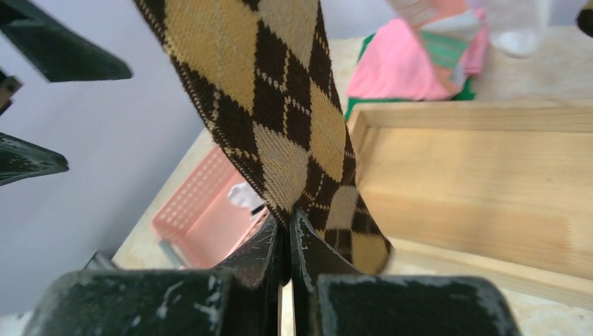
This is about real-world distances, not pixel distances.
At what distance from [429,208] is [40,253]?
0.76 metres

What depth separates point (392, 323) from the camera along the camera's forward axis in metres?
0.03

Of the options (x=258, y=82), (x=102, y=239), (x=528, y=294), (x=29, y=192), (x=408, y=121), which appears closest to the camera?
(x=258, y=82)

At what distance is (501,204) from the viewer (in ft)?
1.26

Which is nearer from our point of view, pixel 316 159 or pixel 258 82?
pixel 258 82

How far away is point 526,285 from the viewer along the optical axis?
31.5cm

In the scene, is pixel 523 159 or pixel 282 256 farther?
pixel 523 159

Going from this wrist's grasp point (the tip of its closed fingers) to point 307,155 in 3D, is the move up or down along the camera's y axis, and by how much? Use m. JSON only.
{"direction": "up", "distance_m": 0.027}

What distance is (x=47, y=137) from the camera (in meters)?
0.59

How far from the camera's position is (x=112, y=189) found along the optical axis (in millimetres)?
709

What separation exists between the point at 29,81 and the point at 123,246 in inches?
14.79

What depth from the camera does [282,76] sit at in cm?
11.4

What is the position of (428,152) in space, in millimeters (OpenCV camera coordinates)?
(205, -28, 469)

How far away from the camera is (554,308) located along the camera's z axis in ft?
1.03

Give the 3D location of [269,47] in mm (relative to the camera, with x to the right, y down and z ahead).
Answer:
(-10, -43, 107)

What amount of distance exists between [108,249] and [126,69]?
2.178 feet

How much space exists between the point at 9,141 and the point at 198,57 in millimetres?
143

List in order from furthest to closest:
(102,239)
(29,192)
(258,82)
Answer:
(102,239) > (29,192) > (258,82)

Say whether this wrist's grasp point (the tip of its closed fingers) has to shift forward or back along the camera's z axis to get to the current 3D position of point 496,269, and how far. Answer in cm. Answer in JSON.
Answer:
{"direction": "forward", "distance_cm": 16.1}

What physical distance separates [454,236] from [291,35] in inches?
14.55

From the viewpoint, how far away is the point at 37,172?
17.0 centimetres

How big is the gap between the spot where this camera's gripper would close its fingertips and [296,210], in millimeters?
18

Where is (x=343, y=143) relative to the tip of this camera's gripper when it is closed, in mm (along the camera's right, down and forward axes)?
(28, -34, 8)

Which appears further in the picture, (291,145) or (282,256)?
(291,145)

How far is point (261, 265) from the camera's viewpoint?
0.08 metres

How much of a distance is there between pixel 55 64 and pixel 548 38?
659 millimetres

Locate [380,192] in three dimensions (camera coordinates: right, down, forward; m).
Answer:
(0.129, 0.035, 0.469)
